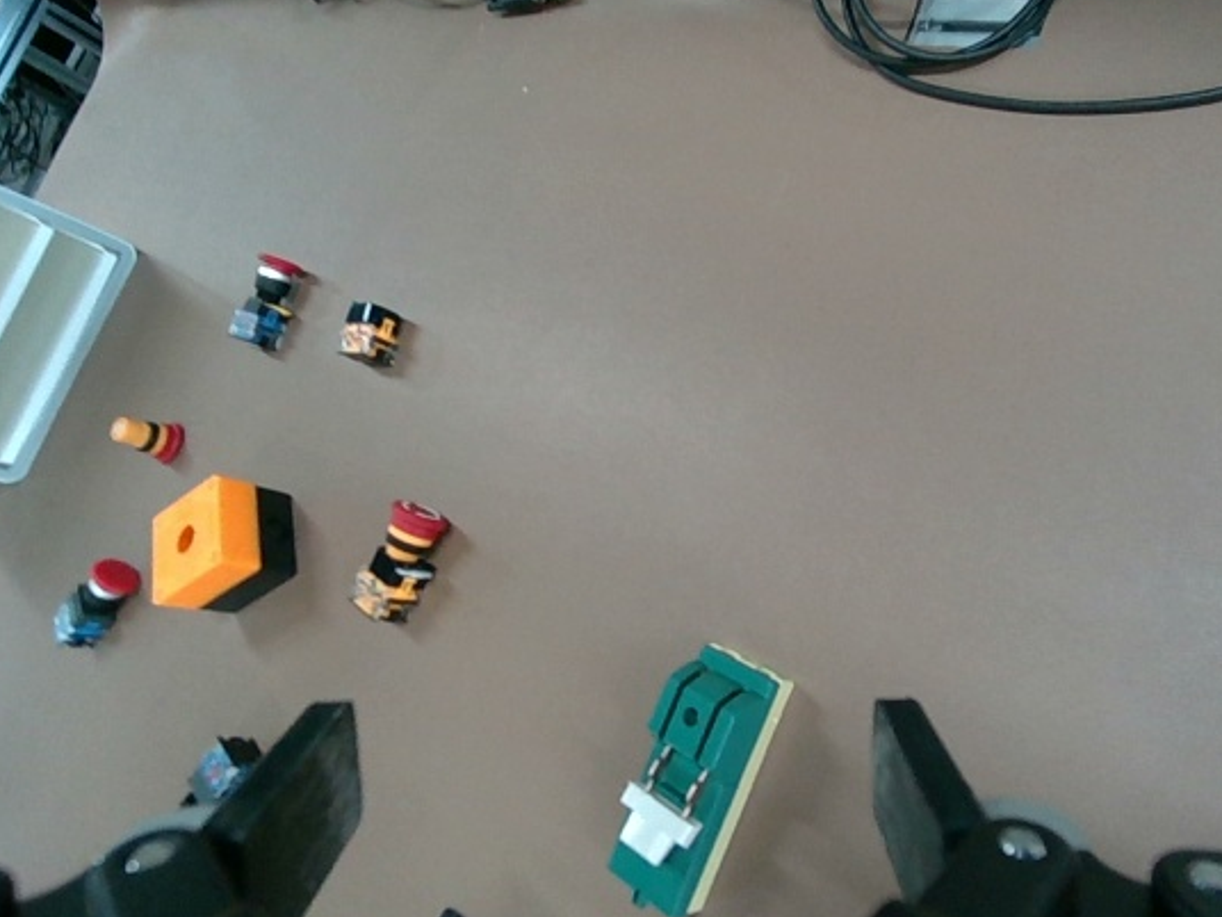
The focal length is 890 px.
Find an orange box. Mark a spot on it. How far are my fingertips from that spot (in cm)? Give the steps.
Where the fingertips would meet: at (616, 731), depth ≈ 16.4 cm
Orange box: at (224, 537), depth ≈ 62.1 cm
Ahead = object depth - fingertip depth = 62.1 - 16.4 = 45.7 cm
Right of the fingertips ≈ -30.8 cm
Down from the fingertips ≈ 3.1 cm
Distance = √(ahead² + right² + down²) = √(45.7² + (-30.8)² + 3.1²) = 55.2 cm
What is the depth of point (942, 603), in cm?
41.5
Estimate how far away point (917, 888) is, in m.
0.113
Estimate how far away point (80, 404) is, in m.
0.927
